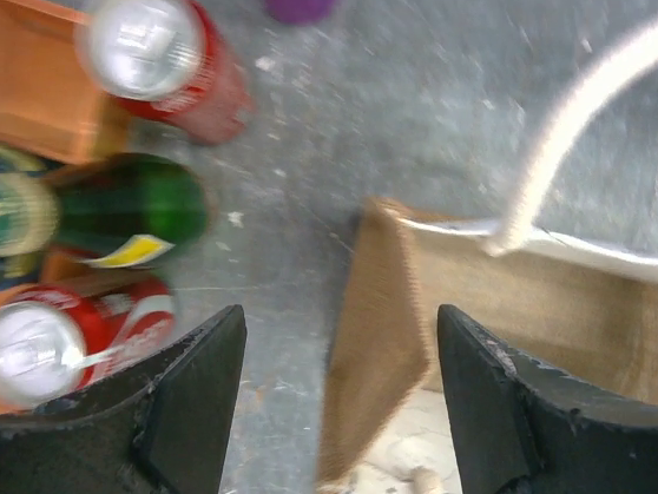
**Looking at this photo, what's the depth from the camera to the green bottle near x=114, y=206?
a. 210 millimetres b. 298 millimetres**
a. 210 millimetres

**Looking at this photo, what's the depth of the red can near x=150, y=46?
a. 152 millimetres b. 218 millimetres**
b. 218 millimetres

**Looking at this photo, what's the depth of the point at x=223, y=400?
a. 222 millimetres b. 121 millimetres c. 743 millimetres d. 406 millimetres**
b. 121 millimetres

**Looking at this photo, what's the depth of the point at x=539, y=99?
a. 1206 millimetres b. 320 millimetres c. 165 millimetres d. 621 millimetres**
b. 320 millimetres

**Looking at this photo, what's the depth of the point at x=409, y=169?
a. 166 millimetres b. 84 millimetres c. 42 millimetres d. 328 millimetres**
d. 328 millimetres

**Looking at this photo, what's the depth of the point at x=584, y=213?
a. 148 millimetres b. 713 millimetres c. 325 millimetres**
c. 325 millimetres

